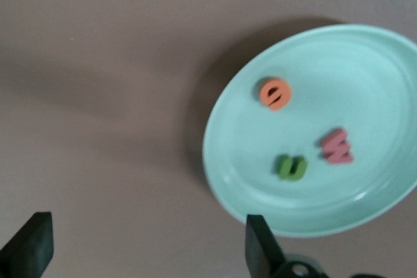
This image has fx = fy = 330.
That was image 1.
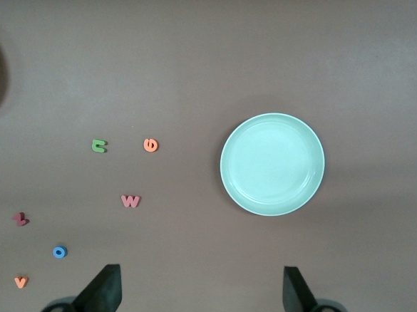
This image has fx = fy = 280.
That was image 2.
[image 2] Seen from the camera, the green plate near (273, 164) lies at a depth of 54.0 cm.
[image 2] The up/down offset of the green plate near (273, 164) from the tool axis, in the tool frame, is 3.1 cm up.
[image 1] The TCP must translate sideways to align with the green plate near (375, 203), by 19.8 cm right.
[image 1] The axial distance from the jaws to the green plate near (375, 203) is 12.9 cm.
